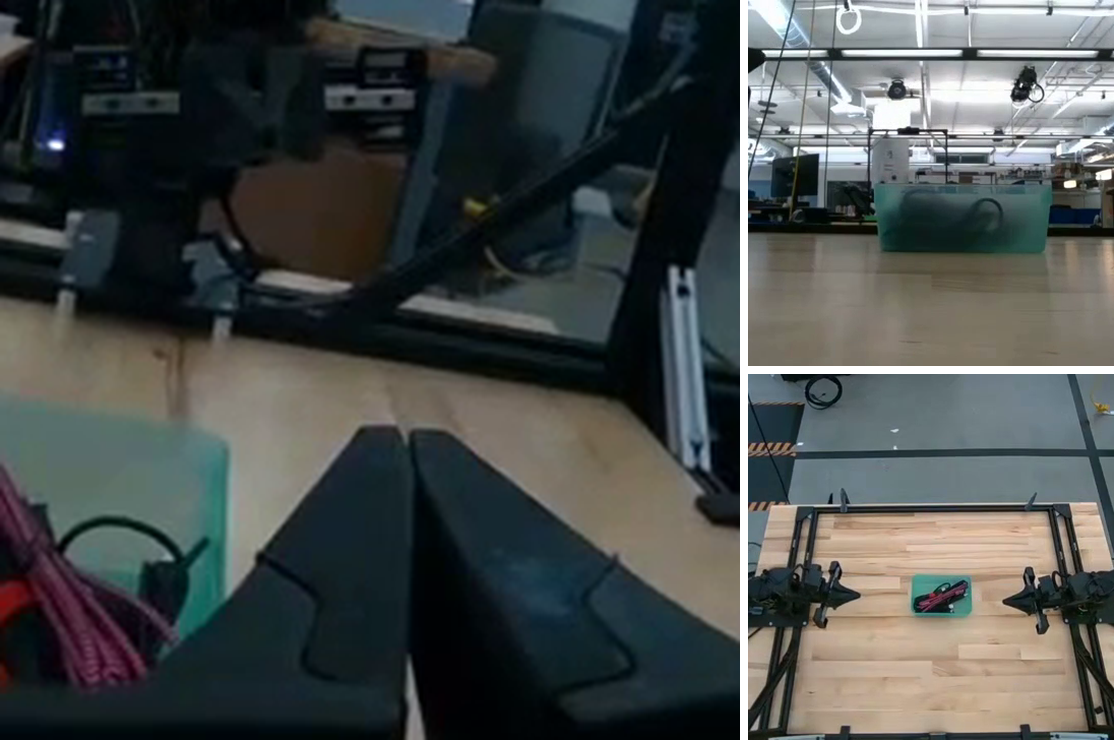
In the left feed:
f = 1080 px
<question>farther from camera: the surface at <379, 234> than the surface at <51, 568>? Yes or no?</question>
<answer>yes</answer>
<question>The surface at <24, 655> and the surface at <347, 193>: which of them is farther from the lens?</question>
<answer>surface at <347, 193></answer>
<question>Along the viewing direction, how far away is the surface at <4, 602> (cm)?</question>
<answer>34.2</answer>
